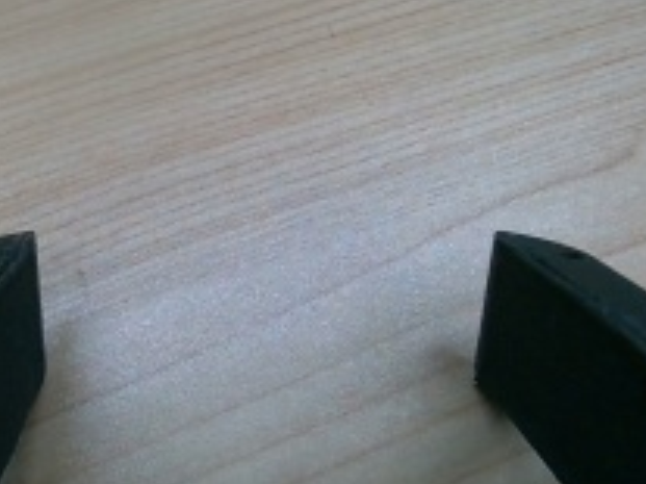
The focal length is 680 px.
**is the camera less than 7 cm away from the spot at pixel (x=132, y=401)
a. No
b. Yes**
a

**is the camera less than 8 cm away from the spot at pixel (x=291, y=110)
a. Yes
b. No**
b

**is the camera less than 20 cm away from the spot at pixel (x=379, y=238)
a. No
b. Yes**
b

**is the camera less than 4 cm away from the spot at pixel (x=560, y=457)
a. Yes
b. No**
b

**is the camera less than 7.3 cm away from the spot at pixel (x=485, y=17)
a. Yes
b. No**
b

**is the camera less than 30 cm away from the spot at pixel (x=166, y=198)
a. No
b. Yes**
b

